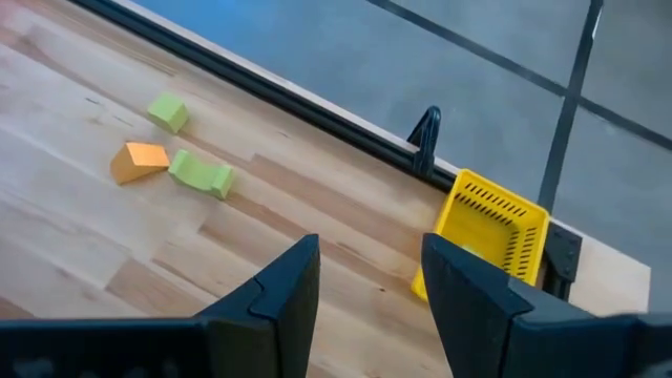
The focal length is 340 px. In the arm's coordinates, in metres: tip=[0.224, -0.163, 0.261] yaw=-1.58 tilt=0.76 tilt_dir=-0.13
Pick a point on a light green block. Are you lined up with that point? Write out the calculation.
Light green block: pixel (169, 114)
Where the gripper would land if lowered straight down: (322, 306)
Offset right in the picture ~ -0.181 m
Offset up in the picture ~ 0.200 m
Picture right, in the arm's axes = (cos(yaw), sin(yaw)) = (cos(-1.58), sin(-1.58)) = (-0.009, -1.000)
Picture up, in the arm's axes = (-sin(yaw), cos(yaw)) = (1.000, -0.009)
Move = offset right * picture right + offset up * picture up = -0.181 * (-0.009, -1.000) + 0.200 * (1.000, -0.009) = (0.202, 0.179) m
New position = tip + move = (0.224, -0.163) + (0.202, 0.179) = (0.426, 0.016) m
Distance to move = sqrt(0.202**2 + 0.179**2) = 0.270 m
Lined up (within 0.02 m)? 0.270 >= 0.02, so no
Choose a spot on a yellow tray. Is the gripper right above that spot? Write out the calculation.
Yellow tray: pixel (490, 221)
Where the gripper would land if lowered straight down: (322, 306)
Offset right in the picture ~ 0.209 m
Offset up in the picture ~ 0.102 m
Picture right, in the arm's axes = (cos(yaw), sin(yaw)) = (cos(-1.58), sin(-1.58)) = (-0.009, -1.000)
Picture up, in the arm's axes = (-sin(yaw), cos(yaw)) = (1.000, -0.009)
Move = offset right * picture right + offset up * picture up = 0.209 * (-0.009, -1.000) + 0.102 * (1.000, -0.009) = (0.100, -0.210) m
New position = tip + move = (0.224, -0.163) + (0.100, -0.210) = (0.324, -0.373) m
Distance to move = sqrt(0.100**2 + (-0.210)**2) = 0.233 m
Lined up (within 0.02 m)? 0.233 >= 0.02, so no
